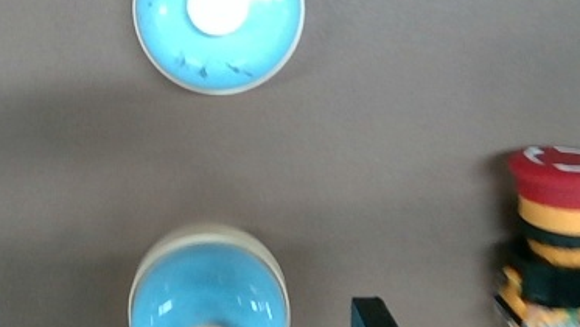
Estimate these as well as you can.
> Filling the blank in 'the blue bell is to the ___ of the red push-button at (565, 253)', which word makes it true, left or right? Return JSON.
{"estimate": "left"}
> If a hand at the photo's centre retreats from the red push-button at (565, 253), does it go left or right? Return JSON.
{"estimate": "left"}
> After rotating the image 180 degrees, would the red push-button at (565, 253) be shown lower than the blue bell? Return JSON.
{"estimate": "yes"}
